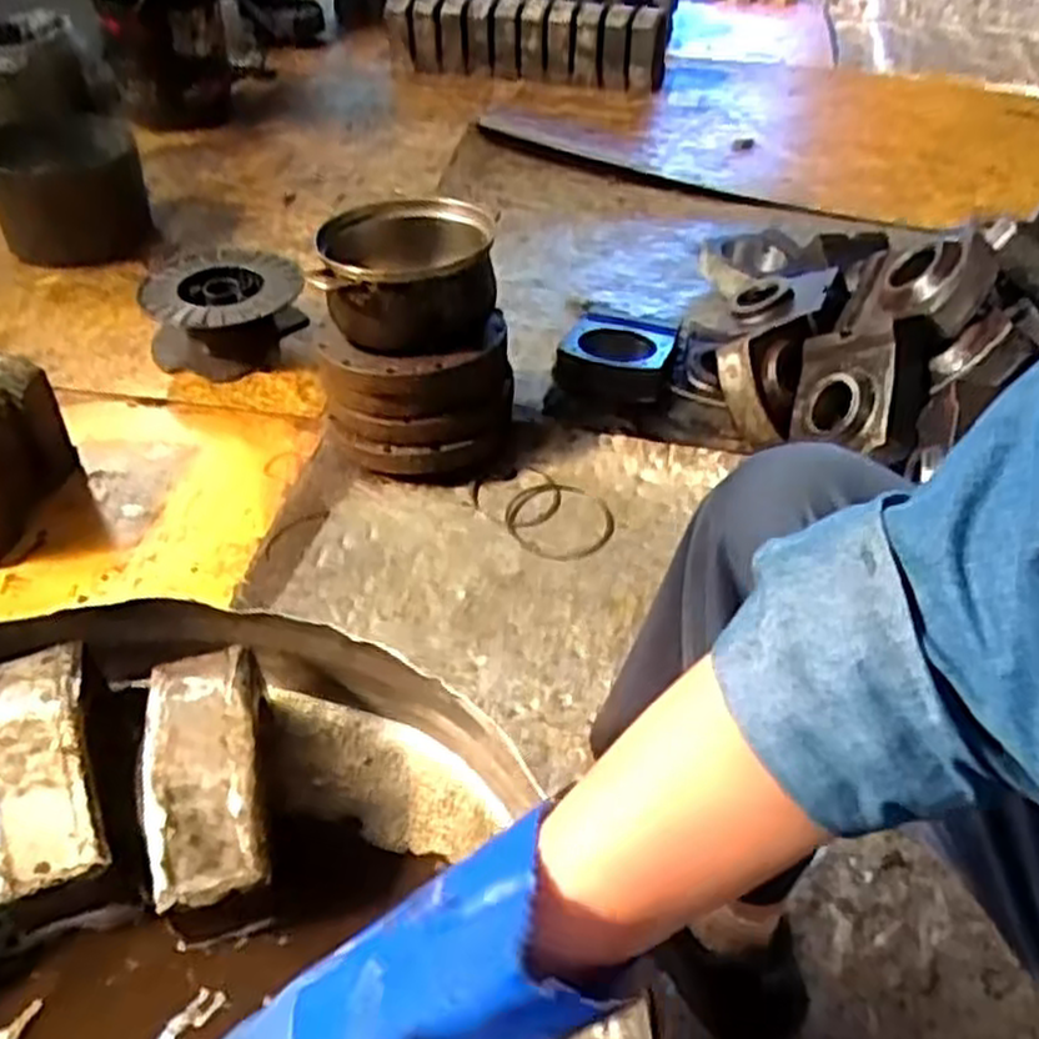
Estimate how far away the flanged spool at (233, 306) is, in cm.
135.2
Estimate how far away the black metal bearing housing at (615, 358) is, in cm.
120.0
